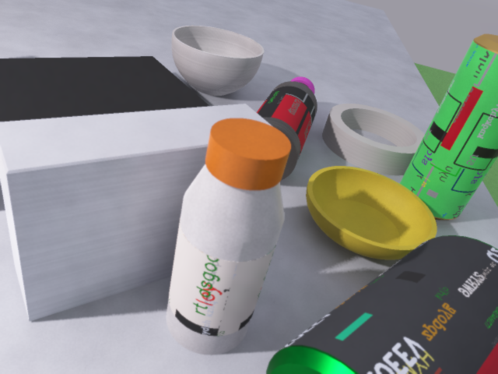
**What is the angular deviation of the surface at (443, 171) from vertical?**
0 degrees

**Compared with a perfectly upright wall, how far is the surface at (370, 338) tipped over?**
74 degrees

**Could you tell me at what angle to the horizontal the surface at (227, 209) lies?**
69 degrees

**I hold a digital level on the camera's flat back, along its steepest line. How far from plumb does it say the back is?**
34 degrees

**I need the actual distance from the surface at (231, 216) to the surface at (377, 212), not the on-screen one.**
20 centimeters

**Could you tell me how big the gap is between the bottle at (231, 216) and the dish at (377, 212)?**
7 centimeters

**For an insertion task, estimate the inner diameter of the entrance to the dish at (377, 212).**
9 centimeters

